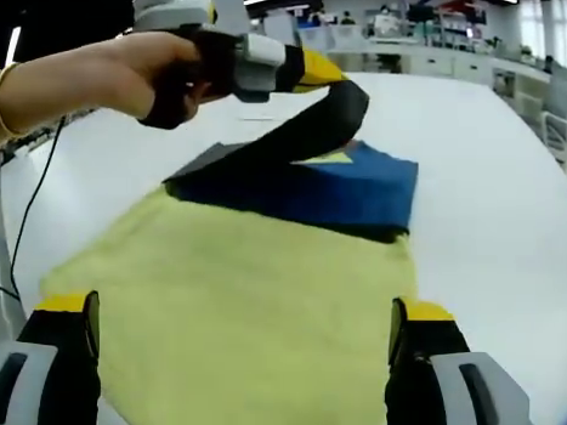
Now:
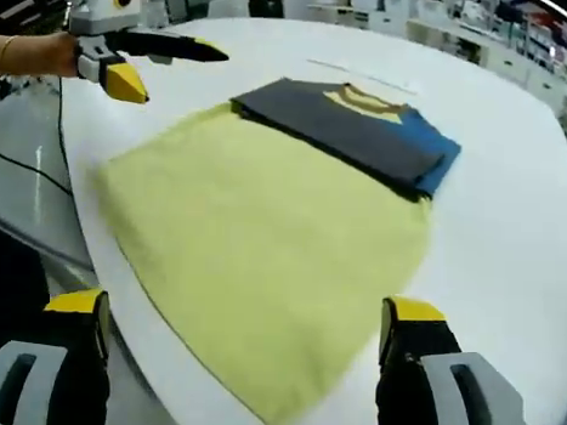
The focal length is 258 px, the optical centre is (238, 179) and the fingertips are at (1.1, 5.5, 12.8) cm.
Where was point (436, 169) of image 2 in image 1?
[401, 197]
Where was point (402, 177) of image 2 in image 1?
[369, 220]
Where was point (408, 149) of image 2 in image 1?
[367, 187]
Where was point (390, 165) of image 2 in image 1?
[352, 211]
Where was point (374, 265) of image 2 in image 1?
[366, 328]
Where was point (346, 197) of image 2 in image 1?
[316, 263]
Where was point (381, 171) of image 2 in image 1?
[345, 221]
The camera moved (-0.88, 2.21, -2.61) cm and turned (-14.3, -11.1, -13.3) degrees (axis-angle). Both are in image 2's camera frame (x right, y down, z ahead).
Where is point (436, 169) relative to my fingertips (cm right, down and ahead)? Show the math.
Same point in image 1: (401, 197)
Lens distortion: too large to triangulate
Depth ≈ 22.9 cm
Right of the camera ≈ 22.4 cm
Down from the camera ≈ -1.2 cm
Offset = (right, down, depth) − fingertips = (22.4, -1.2, 22.9) − (1.1, 5.5, 12.8) = (21.3, -6.7, 10.1) cm
Between the fingers? no
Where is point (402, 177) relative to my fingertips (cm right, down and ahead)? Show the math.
Same point in image 1: (369, 220)
Lens distortion: too large to triangulate
Depth ≈ 22.6 cm
Right of the camera ≈ 16.8 cm
Down from the camera ≈ -0.2 cm
Offset = (right, down, depth) − fingertips = (16.8, -0.2, 22.6) − (1.1, 5.5, 12.8) = (15.7, -5.7, 9.8) cm
Between the fingers? no
